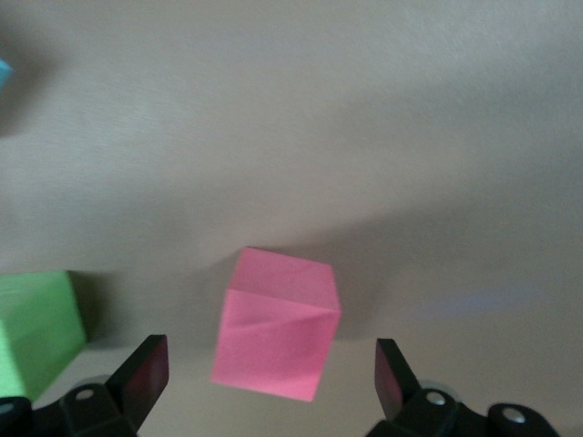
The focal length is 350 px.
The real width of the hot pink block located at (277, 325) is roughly 6.0 centimeters.
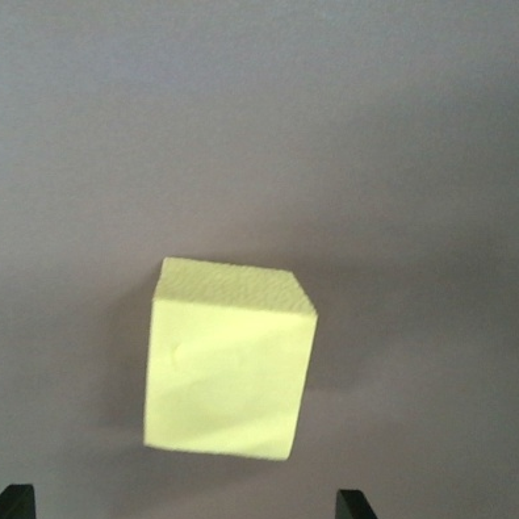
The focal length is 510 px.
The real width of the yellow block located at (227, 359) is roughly 5.9 centimeters.
